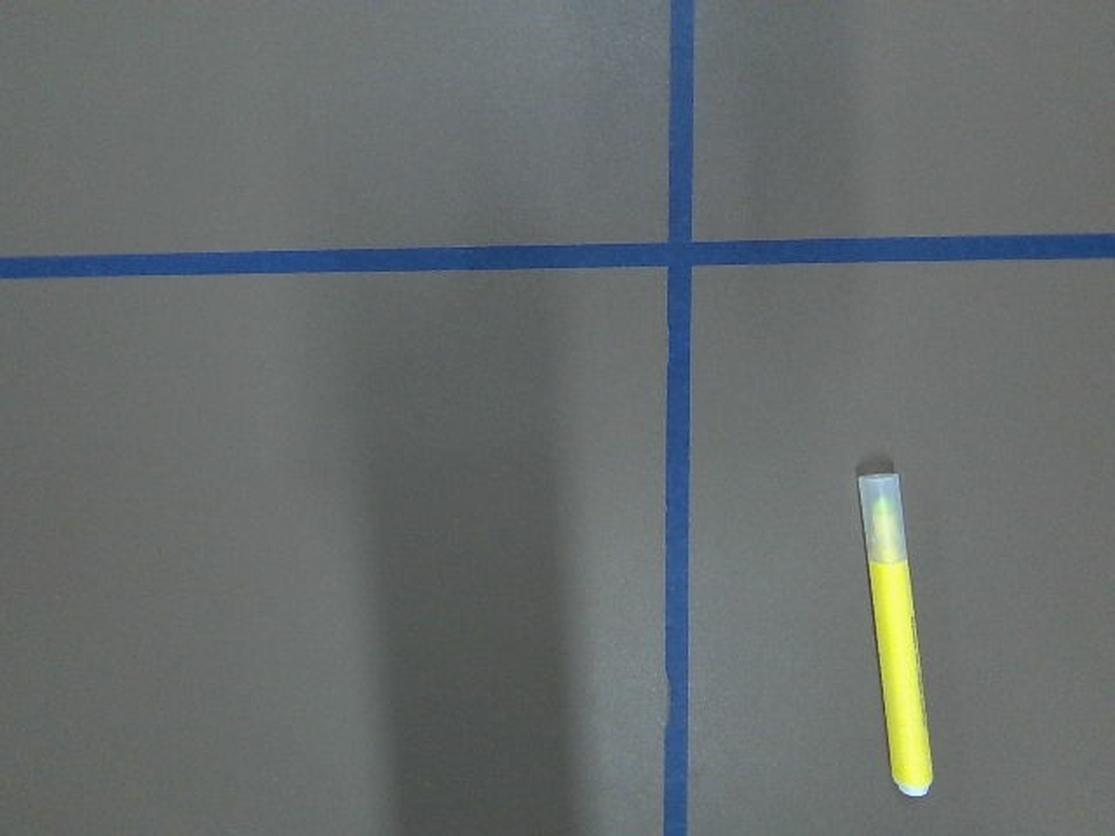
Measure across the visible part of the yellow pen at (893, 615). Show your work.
Physical size ≈ 13.4 cm
Edges: (877, 474), (914, 794)
Size in the image = √((914 − 877)² + (794 − 474)²) = 322 px
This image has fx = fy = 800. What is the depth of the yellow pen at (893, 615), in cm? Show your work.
Distance = focal length × physical size ÷ size in the image = 800 × 13.4 ÷ 322 = 33.3 cm
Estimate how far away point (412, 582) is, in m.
0.363
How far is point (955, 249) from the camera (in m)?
0.331
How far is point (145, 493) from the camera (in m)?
0.375
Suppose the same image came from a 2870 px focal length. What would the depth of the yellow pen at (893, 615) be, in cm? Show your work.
Distance = focal length × physical size ÷ size in the image = 2870 × 13.4 ÷ 322 = 119.4 cm
